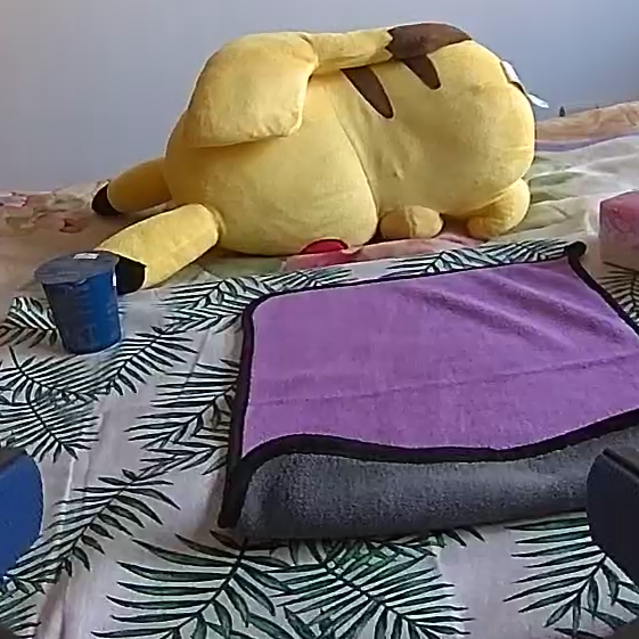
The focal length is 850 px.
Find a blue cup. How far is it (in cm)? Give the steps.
Pixel: (80, 304)
Endpoints: (76, 253), (79, 352)
Size in the image = √((79 - 76)² + (352 - 253)²) = 99 px
Physical size ≈ 7.8 cm
Depth = focal length × physical size / size in the image = 850 × 7.8 / 99 = 67.0 cm
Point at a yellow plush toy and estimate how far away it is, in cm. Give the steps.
Pixel: (347, 154)
Endpoints: (164, 150), (535, 129)
Size in the image = √((535 - 164)² + (150 - 129)²) = 372 px
Physical size ≈ 37.9 cm
Depth = focal length × physical size / size in the image = 850 × 37.9 / 372 = 86.6 cm
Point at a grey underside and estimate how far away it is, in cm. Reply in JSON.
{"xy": [465, 485], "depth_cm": 41.8}
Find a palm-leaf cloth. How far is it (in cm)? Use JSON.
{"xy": [129, 450], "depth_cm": 51.3}
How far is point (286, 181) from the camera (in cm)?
81.7
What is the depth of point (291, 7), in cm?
178.5
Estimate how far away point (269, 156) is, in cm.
81.2
